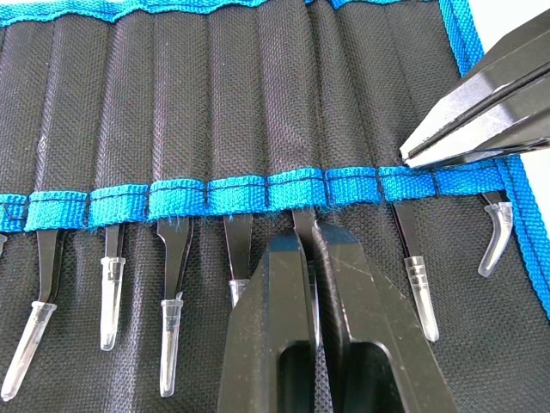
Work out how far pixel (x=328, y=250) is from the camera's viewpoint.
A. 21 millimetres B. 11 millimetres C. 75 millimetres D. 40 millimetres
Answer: C
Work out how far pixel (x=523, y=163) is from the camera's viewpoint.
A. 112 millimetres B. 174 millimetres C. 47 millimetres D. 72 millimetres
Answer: A
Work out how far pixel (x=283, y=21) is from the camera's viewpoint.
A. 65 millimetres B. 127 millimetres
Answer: B
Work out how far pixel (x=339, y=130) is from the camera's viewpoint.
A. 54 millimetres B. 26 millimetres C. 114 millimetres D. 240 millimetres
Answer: C
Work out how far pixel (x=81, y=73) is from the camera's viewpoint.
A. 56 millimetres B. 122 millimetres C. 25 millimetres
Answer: B
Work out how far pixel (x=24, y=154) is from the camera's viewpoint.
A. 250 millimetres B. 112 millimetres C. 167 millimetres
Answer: B
